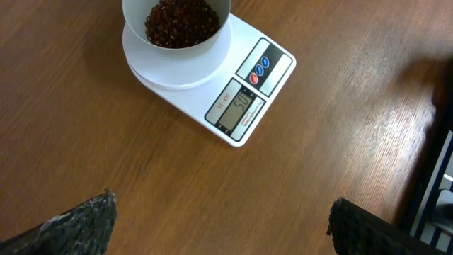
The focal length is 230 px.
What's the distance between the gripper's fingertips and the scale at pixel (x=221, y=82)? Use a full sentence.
The distance from the fingertips to the scale is 227 mm.

